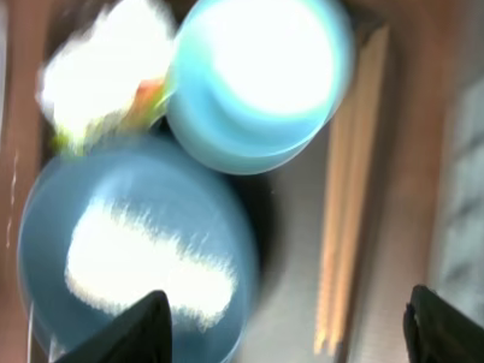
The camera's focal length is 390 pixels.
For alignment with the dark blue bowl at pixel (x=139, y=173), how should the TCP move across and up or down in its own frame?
12.3 centimetres left, 6.3 centimetres down

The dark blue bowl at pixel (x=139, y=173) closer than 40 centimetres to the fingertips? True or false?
true

